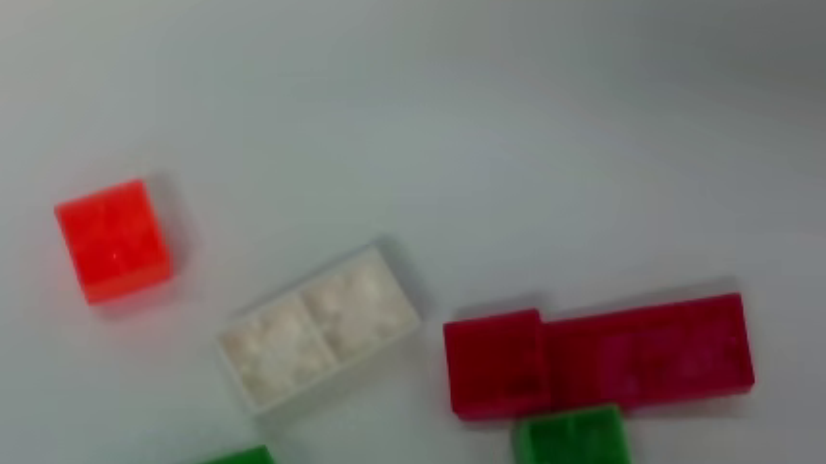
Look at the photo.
Judging by the image, how wide do you think the red block at (112, 230) is (centimetres)? Leave out the unit.
=> 1.6
Estimate how far from the lens the red block at (112, 230) is. [centimetres] Leave out the unit.
=> 20.1
